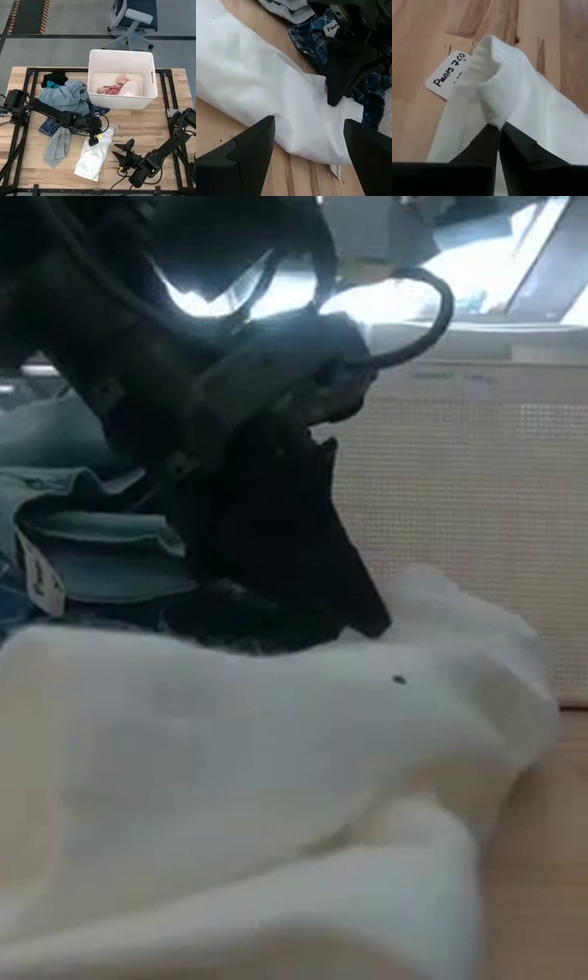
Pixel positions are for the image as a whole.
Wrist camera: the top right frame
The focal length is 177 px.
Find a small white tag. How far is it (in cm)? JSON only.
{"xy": [446, 76], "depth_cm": 16.6}
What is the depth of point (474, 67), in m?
0.158
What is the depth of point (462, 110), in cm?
15.1
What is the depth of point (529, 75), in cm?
15.0
